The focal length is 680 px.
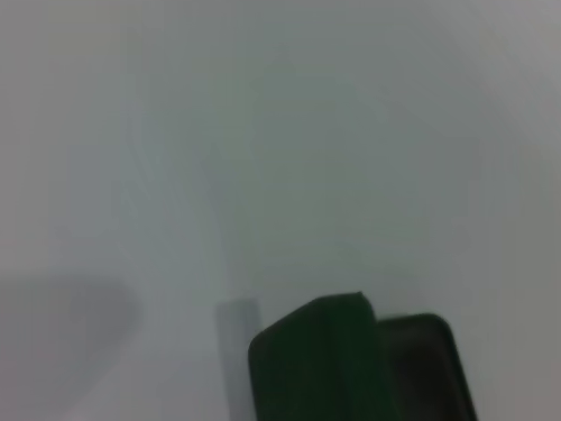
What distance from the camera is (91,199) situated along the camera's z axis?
28.0 cm

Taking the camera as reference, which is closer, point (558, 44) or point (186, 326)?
point (186, 326)

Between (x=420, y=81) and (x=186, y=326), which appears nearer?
(x=186, y=326)

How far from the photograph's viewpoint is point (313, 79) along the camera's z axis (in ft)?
1.026

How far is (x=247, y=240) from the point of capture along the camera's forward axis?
0.925ft

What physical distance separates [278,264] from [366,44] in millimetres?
116

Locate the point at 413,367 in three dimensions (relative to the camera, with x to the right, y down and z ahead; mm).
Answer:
(51, 61, 269)

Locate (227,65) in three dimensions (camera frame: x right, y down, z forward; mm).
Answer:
(-24, -66, 310)

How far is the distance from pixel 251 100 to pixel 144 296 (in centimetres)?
10.0

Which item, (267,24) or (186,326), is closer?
(186,326)

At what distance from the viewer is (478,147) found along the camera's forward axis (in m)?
0.310

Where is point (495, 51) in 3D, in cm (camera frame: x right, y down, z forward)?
(10.2, -7.6, 32.9)

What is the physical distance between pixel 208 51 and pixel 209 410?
0.158 metres

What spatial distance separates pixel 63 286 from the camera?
0.267 meters

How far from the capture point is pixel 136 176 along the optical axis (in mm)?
286

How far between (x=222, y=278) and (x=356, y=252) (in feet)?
0.186

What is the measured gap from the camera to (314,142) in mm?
302

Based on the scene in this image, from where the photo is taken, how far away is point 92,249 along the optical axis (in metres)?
0.273

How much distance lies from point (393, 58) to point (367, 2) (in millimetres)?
33

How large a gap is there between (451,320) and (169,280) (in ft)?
0.377

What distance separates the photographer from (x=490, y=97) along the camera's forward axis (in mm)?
320
